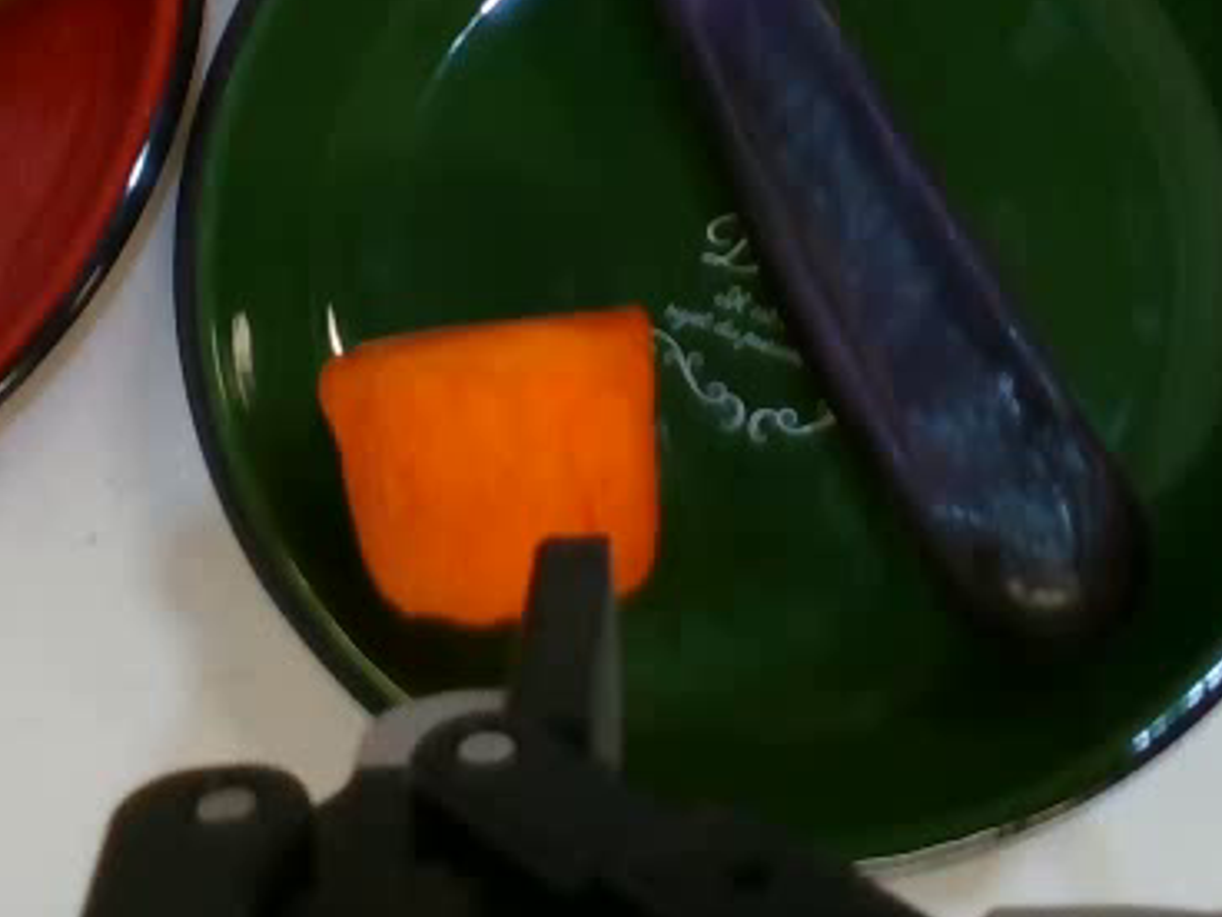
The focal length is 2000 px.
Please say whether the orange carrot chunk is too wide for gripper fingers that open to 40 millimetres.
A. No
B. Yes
B.
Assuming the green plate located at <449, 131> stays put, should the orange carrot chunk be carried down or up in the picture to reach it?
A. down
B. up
B.
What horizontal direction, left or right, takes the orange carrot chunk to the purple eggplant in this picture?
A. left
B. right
B.
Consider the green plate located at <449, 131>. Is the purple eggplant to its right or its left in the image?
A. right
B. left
A.
